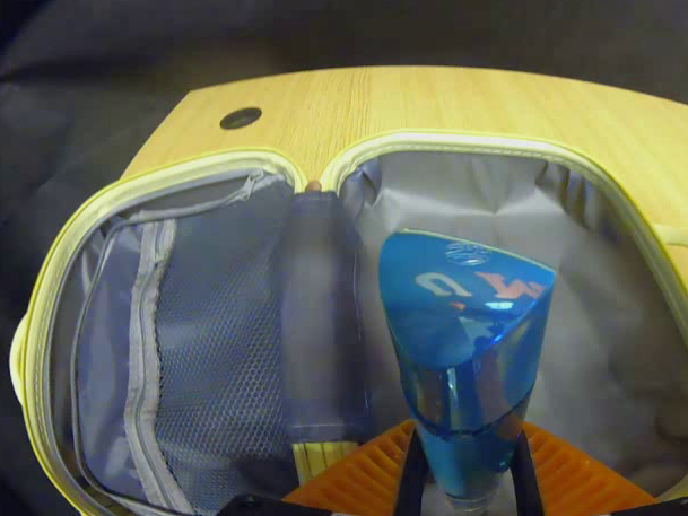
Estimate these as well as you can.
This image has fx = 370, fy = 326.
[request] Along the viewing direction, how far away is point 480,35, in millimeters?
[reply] 407 millimeters
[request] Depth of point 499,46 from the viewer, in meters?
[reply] 0.422 meters
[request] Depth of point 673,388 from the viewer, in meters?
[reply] 0.134 meters
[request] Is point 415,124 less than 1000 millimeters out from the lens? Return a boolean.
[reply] true
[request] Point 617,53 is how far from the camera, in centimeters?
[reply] 37.0 centimeters
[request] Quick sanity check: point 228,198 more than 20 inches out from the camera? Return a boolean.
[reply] false
